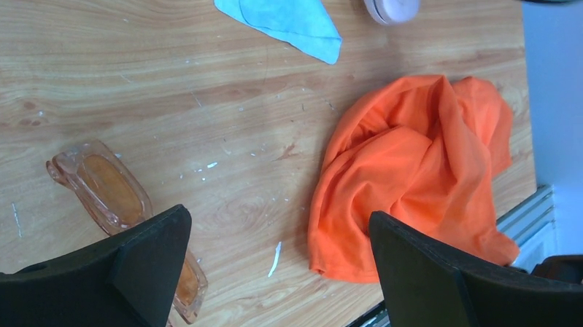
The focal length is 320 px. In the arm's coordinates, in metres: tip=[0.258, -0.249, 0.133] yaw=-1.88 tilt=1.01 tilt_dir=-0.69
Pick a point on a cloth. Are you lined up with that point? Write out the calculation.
Cloth: pixel (418, 151)
Going straight down, the gripper lands at: (202, 200)
Offset right in the picture: about 0.206 m
Offset up in the picture: about 0.050 m
Picture right, in the arm's axes = (cos(yaw), sin(yaw)) = (cos(-1.88), sin(-1.88)) = (-0.304, -0.953)
Picture up, in the arm's axes = (-sin(yaw), cos(yaw)) = (0.953, -0.304)
Move = offset right * picture right + offset up * picture up = 0.206 * (-0.304, -0.953) + 0.050 * (0.953, -0.304) = (-0.015, -0.212) m
Target = tip + move = (0.258, -0.249) + (-0.015, -0.212) = (0.243, -0.461) m
Length of the move = sqrt((-0.015)^2 + (-0.212)^2) = 0.213 m
Lined up (within 0.02 m)? 0.213 >= 0.02, so no
